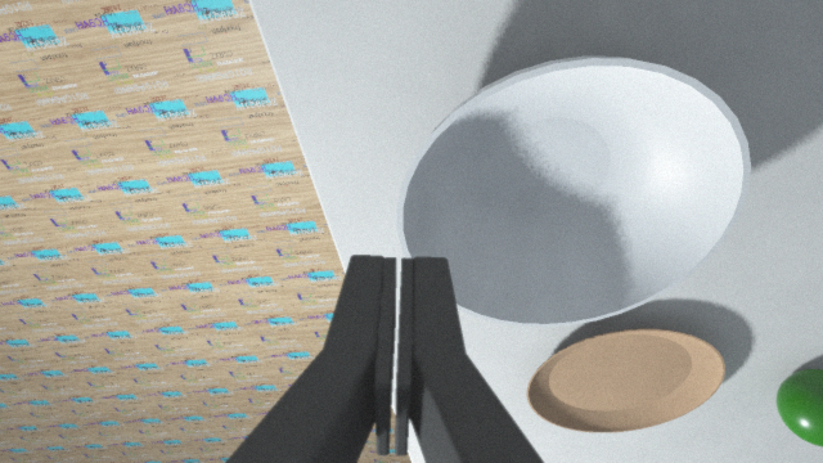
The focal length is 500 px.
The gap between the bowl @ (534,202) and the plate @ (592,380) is 70 mm.
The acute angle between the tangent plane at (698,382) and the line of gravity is 64 deg.
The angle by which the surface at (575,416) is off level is 26 deg.
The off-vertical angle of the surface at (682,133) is 40 deg.
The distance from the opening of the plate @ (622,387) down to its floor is 11 mm.
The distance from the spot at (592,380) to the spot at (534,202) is 198 mm.
